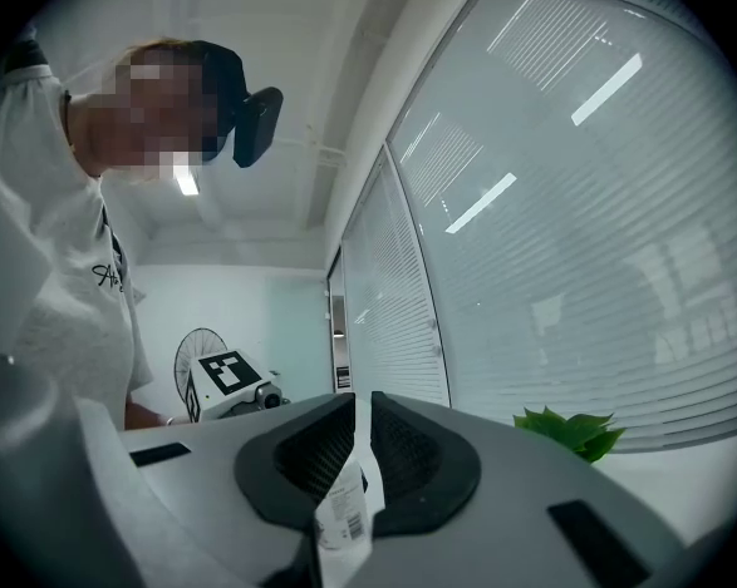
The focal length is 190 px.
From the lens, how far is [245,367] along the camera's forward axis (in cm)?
18.0

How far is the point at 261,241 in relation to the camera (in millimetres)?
2640

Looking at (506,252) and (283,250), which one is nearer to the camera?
(506,252)

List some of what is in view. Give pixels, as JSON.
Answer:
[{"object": "thin white printed label strip", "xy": [343, 512]}]

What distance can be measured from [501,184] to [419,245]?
1.279 ft

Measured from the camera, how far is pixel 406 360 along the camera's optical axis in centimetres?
82.3

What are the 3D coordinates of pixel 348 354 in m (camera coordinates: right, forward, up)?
(-0.175, 1.613, -0.528)

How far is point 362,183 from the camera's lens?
1368 mm

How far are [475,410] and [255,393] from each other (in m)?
0.598

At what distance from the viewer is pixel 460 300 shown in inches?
22.82

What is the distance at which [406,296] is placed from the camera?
0.856 meters

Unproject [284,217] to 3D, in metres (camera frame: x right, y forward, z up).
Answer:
(-1.385, 2.892, 1.279)

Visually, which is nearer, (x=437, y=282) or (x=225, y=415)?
(x=225, y=415)

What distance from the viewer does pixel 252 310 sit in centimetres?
220.0

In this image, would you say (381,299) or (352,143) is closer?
(381,299)

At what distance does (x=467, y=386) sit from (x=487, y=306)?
258 millimetres

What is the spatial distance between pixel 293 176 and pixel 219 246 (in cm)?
148.3

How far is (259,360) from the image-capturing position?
201.2cm
